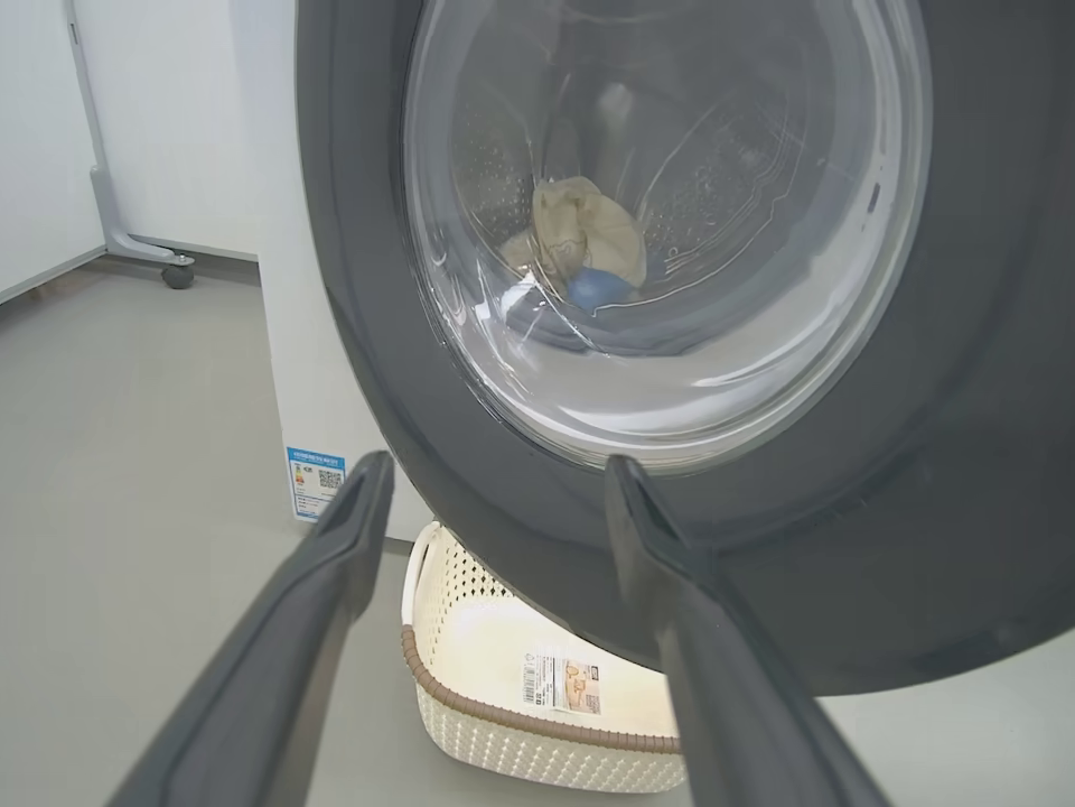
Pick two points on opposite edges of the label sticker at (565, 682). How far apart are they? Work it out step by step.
Physical size ≈ 7.7 cm
Edges: (521, 675), (599, 688)
Size in the image = √((599 − 521)² + (688 − 675)²) = 79 px
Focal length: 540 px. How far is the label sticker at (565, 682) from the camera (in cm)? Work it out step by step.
Depth = focal length × physical size ÷ size in the image = 540 × 7.7 ÷ 79 = 52.6 cm
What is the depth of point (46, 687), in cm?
48.6
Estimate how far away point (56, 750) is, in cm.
44.5
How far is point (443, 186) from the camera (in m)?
0.415
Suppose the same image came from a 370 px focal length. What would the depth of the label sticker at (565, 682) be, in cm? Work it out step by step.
Depth = focal length × physical size ÷ size in the image = 370 × 7.7 ÷ 79 = 36.1 cm
